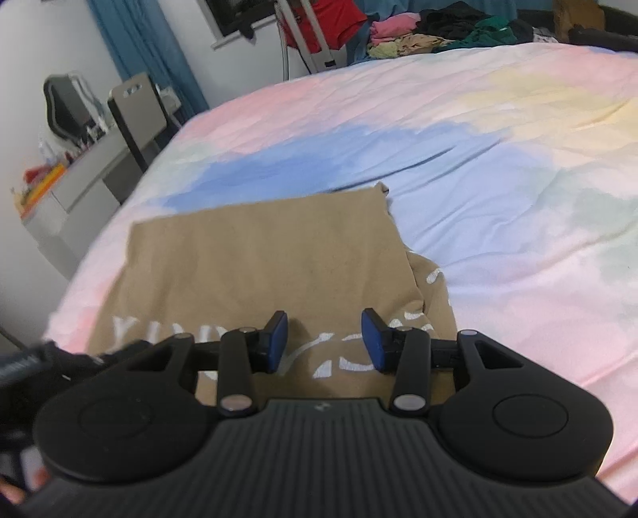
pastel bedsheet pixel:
<498, 167>
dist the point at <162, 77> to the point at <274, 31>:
31.2 inches
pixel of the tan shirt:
<259, 259>
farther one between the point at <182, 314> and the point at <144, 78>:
The point at <144, 78>
